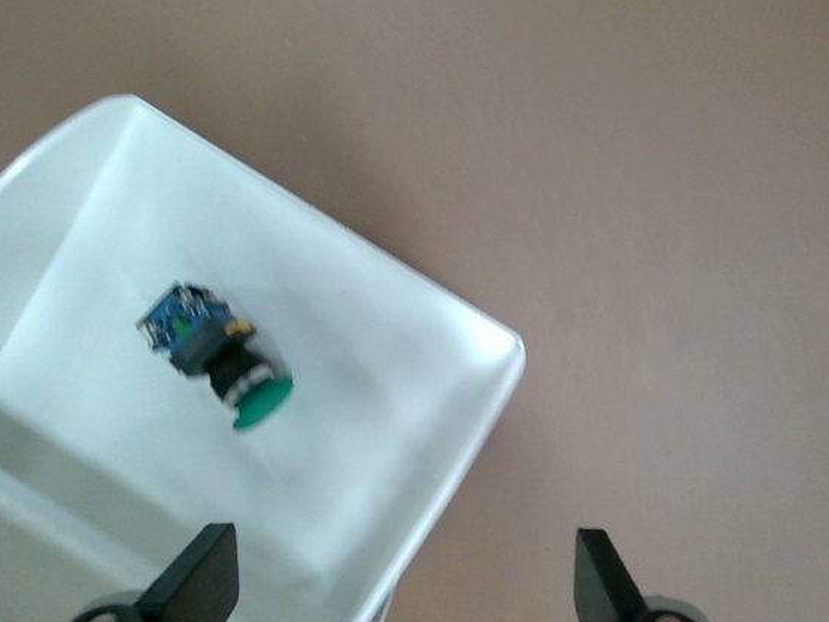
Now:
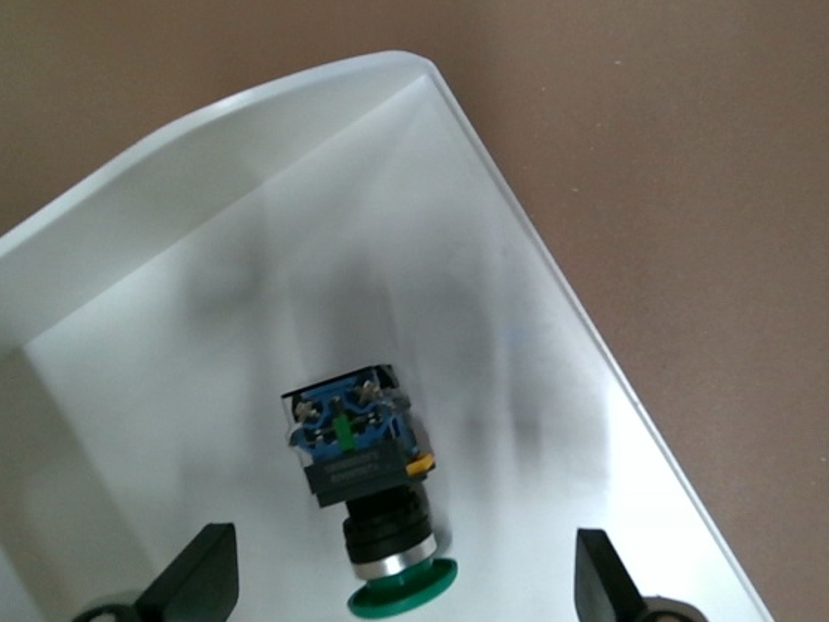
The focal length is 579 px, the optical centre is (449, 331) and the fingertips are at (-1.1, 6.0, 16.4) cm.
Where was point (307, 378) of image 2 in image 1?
[148, 309]
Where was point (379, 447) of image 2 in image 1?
[204, 327]
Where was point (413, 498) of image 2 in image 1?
[240, 347]
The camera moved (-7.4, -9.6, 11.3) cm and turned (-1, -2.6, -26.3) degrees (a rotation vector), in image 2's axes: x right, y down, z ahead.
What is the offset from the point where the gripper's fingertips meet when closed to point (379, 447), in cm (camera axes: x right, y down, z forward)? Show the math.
In image 1: (204, 327)
Lens distortion: small
Corrected for the turn = (204, 327) rotated by (1, 2.6, 26.3) degrees = (262, 217)
Parallax in y = 217 - 447 = -230 px
Pixels from centre = 217 - 331 = -114 px
Depth = (focal length * move down - pixels from centre * move ahead) / parallax = (579 * (-9.6) - (-114) * 11.3) / (-230) = (-5558.4 - (-1288.2)) / (-230) = -4270.2 / (-230) = 18.6 cm
Right of the camera = (x - centre x) * depth / focal length = (379 - 449) * 18.6 / 579 = -2.2 cm
Down from the camera = (y - centre y) * depth / focal length = (447 - 331) * 18.6 / 579 = 3.7 cm
From the fingertips = (right, down, depth) - fingertips = (-2.2, 3.7, 18.6) - (-1.1, 6.0, 16.4) = (-1.1, -2.3, 2.2) cm
Is that point where the fingertips would close? no
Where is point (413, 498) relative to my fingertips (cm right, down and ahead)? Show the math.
In image 1: (240, 347)
Lens distortion: small
Corrected for the turn = (240, 347) rotated by (1, 2.6, 26.3) degrees = (285, 250)
Parallax in y = 250 - 498 = -248 px
Pixels from centre = 250 - 331 = -81 px
Depth = (focal length * move down - pixels from centre * move ahead) / parallax = (579 * (-9.6) - (-81) * 11.3) / (-248) = (-5558.4 - (-915.3)) / (-248) = -4643.1 / (-248) = 18.7 cm
Right of the camera = (x - centre x) * depth / focal length = (413 - 449) * 18.7 / 579 = -1.2 cm
Down from the camera = (y - centre y) * depth / focal length = (498 - 331) * 18.7 / 579 = 5.4 cm
From the fingertips = (right, down, depth) - fingertips = (-1.2, 5.4, 18.7) - (-1.1, 6.0, 16.4) = (-0.1, -0.6, 2.3) cm
Is that point where the fingertips would close? no
